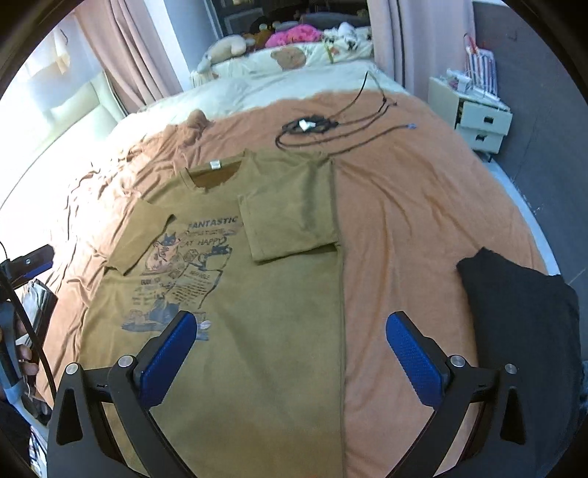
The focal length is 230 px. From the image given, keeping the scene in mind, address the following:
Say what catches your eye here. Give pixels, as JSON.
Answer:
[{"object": "folded black garment", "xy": [521, 313]}, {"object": "T-shirt", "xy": [279, 294]}, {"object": "coiled black cable", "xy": [312, 127]}]

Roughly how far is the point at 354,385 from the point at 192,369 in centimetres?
21.9

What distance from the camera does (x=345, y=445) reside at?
189mm

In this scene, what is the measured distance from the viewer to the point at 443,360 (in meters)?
0.065

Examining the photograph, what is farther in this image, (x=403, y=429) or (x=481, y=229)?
(x=481, y=229)

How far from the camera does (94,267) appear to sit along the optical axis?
48.3 centimetres

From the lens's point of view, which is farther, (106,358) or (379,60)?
(379,60)

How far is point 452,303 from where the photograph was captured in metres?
0.270

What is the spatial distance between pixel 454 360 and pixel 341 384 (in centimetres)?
21.0

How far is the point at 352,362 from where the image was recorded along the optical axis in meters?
0.254

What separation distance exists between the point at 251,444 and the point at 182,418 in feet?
0.343

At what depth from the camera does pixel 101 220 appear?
61.4 cm

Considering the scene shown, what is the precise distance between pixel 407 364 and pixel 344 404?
189 mm

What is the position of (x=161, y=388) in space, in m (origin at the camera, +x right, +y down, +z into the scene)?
(-0.049, 0.052, 0.066)

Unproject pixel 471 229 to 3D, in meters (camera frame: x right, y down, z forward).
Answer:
(0.319, -0.031, 0.330)

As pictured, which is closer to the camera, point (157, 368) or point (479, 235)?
point (157, 368)

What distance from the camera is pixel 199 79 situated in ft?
3.744

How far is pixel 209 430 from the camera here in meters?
0.219
